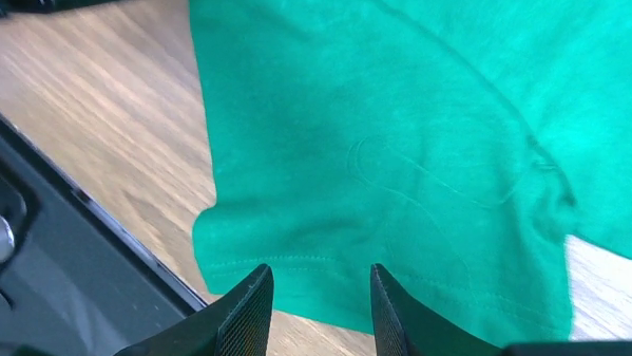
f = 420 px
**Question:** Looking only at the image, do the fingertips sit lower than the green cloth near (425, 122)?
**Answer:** yes

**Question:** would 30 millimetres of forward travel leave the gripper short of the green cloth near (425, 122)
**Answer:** yes

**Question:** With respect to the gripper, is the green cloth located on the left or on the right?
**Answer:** right

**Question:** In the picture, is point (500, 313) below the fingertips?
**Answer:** yes

